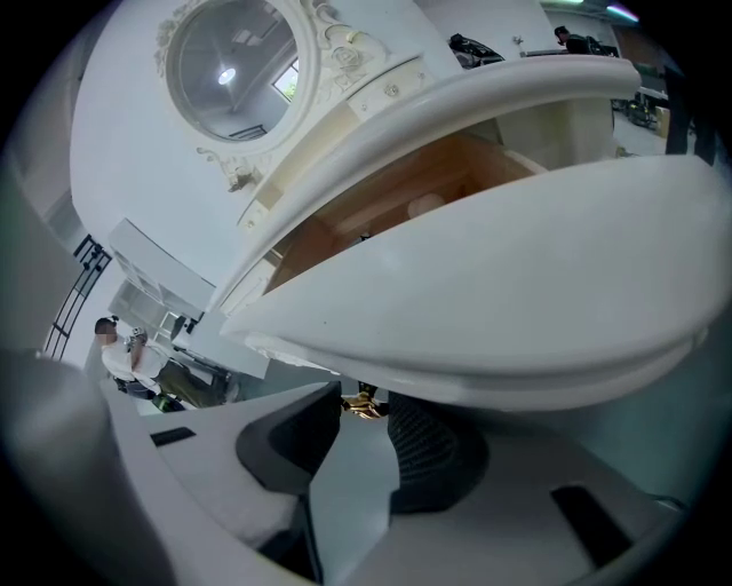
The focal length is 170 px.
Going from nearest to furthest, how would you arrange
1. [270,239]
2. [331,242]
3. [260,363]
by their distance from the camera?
[270,239] → [331,242] → [260,363]

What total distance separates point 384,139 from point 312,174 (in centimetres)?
6.8

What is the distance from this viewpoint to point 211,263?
998mm

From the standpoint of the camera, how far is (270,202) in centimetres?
48.7

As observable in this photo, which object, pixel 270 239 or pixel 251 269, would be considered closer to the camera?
pixel 270 239

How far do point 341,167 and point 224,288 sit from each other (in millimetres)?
378

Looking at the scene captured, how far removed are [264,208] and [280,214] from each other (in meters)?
0.436

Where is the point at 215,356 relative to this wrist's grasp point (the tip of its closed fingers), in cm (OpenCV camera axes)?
(-128.0, 46.0, 105.3)

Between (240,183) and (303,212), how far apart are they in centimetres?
52.1

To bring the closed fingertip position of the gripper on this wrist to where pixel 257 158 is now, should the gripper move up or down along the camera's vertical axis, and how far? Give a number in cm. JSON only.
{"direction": "up", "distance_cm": 51.4}

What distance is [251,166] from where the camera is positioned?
0.447 m

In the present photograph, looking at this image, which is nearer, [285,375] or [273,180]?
[273,180]

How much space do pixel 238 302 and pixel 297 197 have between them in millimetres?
377

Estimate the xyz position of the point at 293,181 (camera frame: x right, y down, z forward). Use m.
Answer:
(-0.238, -0.382, 0.483)

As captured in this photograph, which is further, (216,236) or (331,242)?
(216,236)

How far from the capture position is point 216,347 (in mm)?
1187

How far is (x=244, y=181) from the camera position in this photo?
17.07 inches

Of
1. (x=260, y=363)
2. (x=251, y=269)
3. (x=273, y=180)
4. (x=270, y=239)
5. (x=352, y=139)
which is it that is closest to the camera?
(x=352, y=139)

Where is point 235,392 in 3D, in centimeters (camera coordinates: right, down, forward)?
(-159.1, 116.1, 164.5)

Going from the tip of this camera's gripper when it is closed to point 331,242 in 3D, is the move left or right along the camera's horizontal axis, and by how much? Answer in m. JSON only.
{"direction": "left", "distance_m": 0.065}

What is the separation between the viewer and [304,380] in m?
1.125

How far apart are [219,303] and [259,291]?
0.176m

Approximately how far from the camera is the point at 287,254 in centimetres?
27.7

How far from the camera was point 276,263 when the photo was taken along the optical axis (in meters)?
0.277

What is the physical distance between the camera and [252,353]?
1441 mm

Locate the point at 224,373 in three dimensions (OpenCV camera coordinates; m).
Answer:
(-2.219, 1.213, 2.135)

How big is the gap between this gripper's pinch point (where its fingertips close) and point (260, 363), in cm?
181.3
